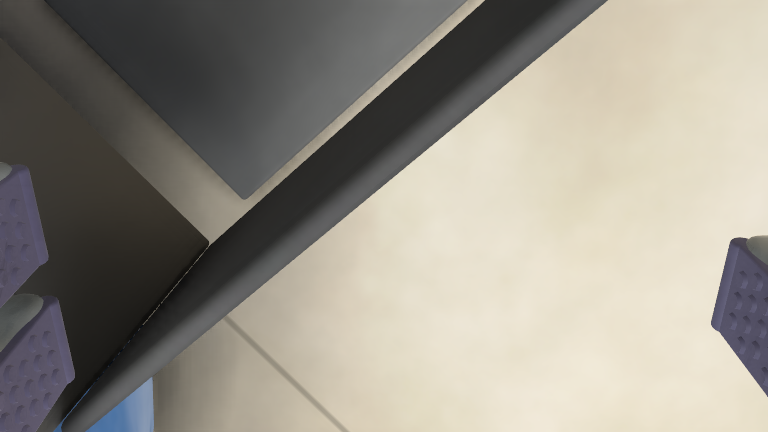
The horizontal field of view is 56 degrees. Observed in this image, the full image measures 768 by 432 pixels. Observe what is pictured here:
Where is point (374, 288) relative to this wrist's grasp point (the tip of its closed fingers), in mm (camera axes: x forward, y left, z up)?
(224, 5, -24)

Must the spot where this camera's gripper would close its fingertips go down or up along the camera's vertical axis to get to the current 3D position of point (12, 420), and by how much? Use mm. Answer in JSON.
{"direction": "down", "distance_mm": 22}

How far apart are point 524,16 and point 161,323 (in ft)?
0.41

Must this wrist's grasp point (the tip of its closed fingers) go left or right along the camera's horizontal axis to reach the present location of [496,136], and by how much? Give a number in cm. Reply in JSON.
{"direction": "right", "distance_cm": 4.9}

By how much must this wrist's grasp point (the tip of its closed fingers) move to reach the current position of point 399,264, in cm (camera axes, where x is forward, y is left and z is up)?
(21.7, -0.7, -1.2)

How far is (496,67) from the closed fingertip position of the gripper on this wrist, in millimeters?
44

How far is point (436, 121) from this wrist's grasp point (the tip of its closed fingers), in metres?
0.03

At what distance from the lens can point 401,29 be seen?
0.30 metres

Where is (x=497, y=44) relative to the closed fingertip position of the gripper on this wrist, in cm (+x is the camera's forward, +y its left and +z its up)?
(1.1, -2.2, 4.5)

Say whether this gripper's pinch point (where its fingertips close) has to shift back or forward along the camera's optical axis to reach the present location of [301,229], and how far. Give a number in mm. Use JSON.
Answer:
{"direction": "forward", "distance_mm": 23}

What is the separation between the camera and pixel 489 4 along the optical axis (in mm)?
215

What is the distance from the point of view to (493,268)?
0.34 m

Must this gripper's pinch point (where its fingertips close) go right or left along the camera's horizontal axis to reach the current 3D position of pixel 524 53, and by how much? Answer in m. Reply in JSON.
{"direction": "right", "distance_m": 0.026}

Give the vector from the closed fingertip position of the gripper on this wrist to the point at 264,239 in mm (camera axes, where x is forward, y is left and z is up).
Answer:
(42, 29, 6)

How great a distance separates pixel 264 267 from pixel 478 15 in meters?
0.10

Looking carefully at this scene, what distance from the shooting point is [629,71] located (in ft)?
0.98

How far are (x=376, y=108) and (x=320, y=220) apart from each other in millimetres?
77

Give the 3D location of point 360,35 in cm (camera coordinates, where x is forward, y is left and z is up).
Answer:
(29.9, 1.0, 7.4)

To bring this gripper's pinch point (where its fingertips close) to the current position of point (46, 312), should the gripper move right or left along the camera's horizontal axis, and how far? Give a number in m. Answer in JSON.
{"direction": "left", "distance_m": 0.061}

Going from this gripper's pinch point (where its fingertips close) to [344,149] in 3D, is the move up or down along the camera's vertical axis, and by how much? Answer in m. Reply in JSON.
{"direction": "up", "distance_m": 0.029}
